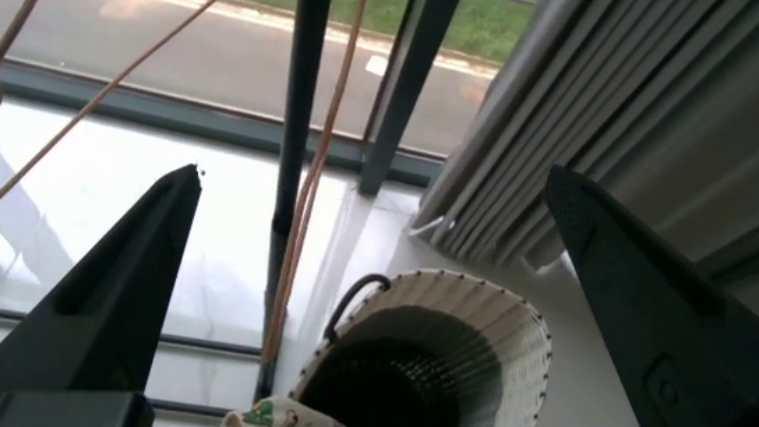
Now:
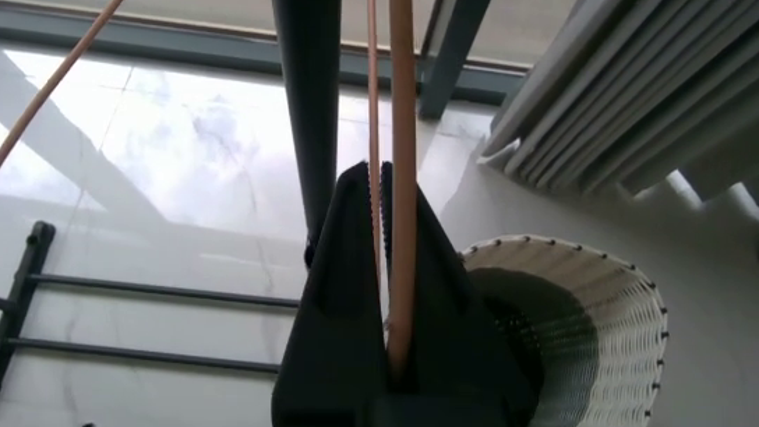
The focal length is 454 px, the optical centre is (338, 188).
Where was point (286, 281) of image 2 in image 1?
[227, 327]
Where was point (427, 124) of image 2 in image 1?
[365, 198]
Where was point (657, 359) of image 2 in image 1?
[543, 374]
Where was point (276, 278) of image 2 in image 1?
[218, 323]
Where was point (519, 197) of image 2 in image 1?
[442, 264]
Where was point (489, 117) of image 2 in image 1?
[417, 197]
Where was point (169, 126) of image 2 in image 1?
[130, 178]
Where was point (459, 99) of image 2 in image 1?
[393, 180]
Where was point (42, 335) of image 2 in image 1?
out of view
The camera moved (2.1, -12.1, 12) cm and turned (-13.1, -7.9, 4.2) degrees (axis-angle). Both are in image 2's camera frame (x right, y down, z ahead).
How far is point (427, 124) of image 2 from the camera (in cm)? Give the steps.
Same point in image 1: (365, 198)
Lens distortion: small
Corrected for the turn = (365, 198) rotated by (13.1, 7.9, -4.2) degrees = (427, 87)
Parallax in y = 87 - 124 = -37 px
Pixels from centre = 87 - 188 = -101 px
Depth = (focal length · move down - pixels from centre · move ahead) / parallax = (454 · (-12.1) - (-101) · 12) / (-37) = (-5493.4 - (-1212)) / (-37) = -4281.4 / (-37) = 115.7 cm
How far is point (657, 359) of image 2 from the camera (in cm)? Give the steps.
Same point in image 1: (543, 374)
Lens distortion: small
Corrected for the turn = (543, 374) rotated by (13.1, 7.9, -4.2) degrees = (618, 253)
Parallax in y = 253 - 359 = -106 px
Pixels from centre = 253 - 188 = 65 px
Depth = (focal length · move down - pixels from centre · move ahead) / parallax = (454 · (-12.1) - 65 · 12) / (-106) = (-5493.4 - 780) / (-106) = -6273.4 / (-106) = 59.2 cm
